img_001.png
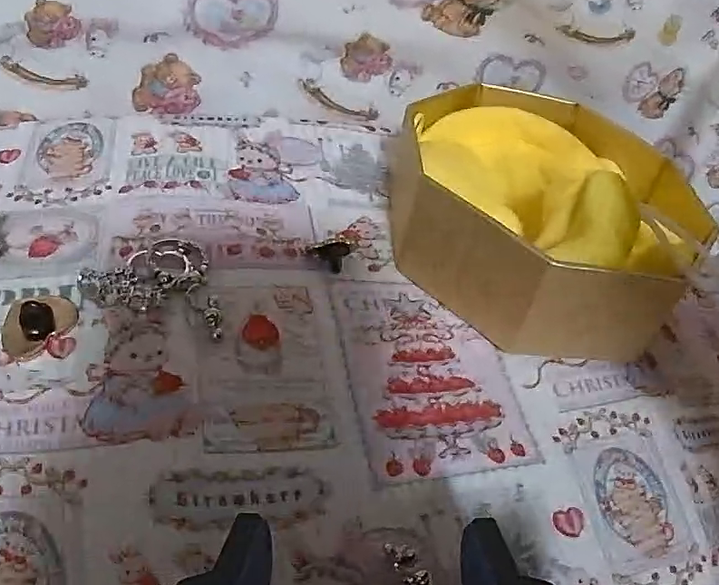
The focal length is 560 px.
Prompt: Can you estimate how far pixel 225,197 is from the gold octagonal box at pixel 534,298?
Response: Approx. 113 mm

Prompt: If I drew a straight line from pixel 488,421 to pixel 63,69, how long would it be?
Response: Approx. 210 mm

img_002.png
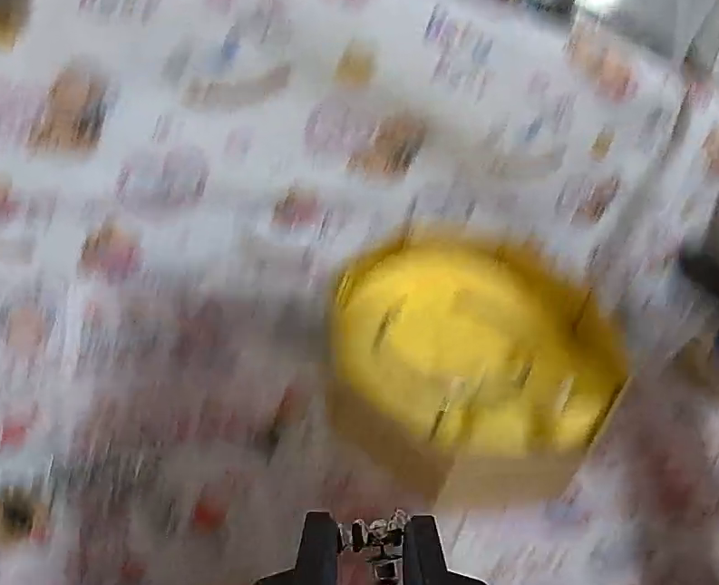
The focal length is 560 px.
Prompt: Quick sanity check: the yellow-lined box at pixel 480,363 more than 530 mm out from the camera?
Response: No

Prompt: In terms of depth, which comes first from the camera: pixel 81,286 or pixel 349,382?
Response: Pixel 349,382

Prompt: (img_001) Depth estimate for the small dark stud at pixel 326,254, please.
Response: Approx. 185 mm

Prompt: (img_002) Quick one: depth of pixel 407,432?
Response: Approx. 171 mm

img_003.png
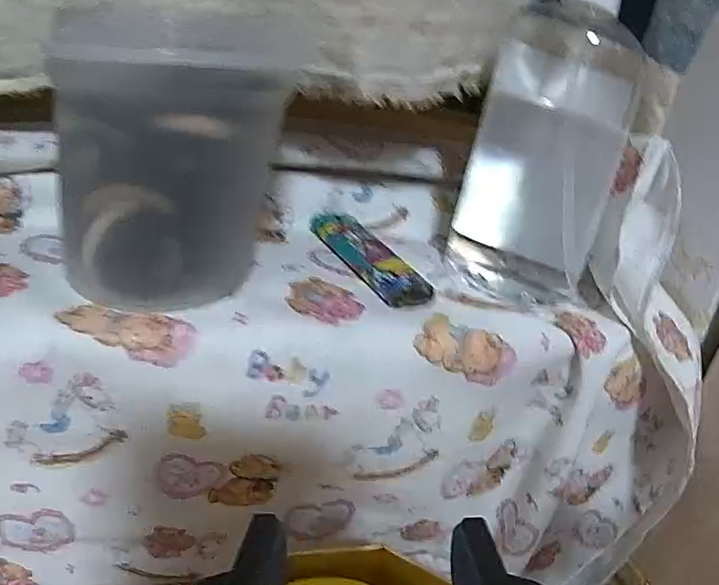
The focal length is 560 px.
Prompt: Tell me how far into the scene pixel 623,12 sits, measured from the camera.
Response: Approx. 223 mm

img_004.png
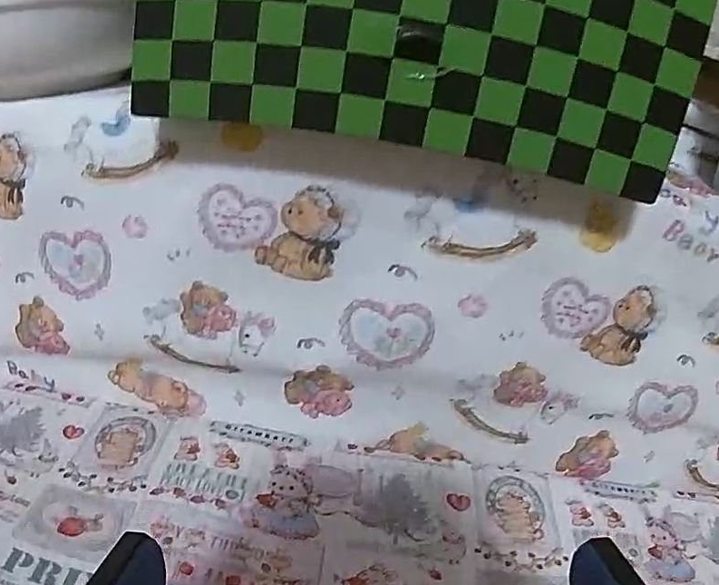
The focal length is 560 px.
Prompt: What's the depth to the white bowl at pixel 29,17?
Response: Approx. 159 mm

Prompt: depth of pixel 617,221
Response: Approx. 189 mm

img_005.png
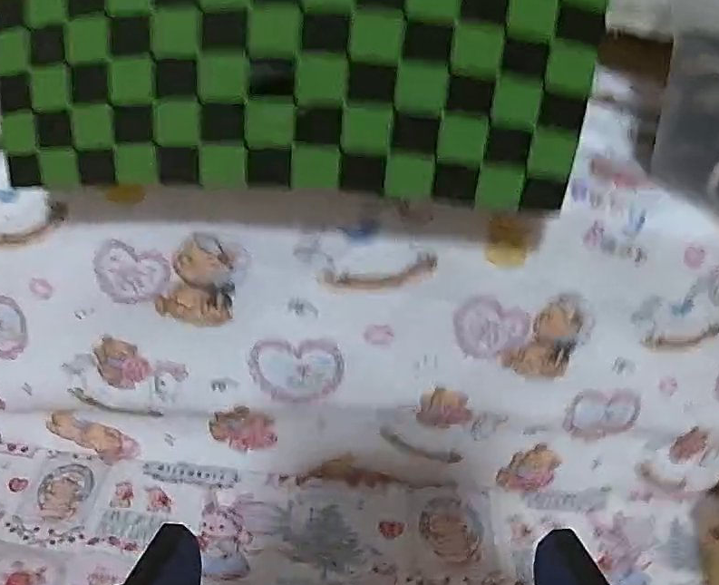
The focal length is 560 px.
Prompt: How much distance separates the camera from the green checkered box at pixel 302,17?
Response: Approx. 130 mm

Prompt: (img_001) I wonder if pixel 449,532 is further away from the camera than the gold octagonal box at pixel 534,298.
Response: No

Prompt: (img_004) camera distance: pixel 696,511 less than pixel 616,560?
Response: No

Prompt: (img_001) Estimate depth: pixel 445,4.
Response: Approx. 213 mm

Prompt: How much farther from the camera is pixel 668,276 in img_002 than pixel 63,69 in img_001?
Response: 165 mm

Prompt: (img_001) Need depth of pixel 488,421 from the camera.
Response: Approx. 158 mm

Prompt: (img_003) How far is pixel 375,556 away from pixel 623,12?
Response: Approx. 281 mm

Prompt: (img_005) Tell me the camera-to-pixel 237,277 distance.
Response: Approx. 191 mm

